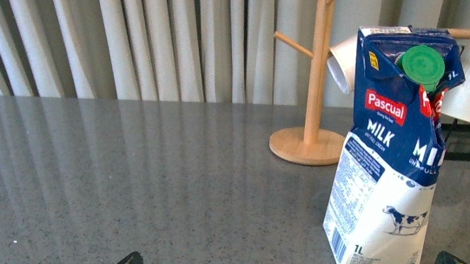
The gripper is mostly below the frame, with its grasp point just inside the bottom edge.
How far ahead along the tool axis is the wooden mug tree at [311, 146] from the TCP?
40.5 cm
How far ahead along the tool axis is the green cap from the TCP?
16.6 cm
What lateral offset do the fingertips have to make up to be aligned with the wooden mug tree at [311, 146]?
right by 8.0 cm
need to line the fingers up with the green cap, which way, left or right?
right
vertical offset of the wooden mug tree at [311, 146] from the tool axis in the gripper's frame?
down by 14.3 cm
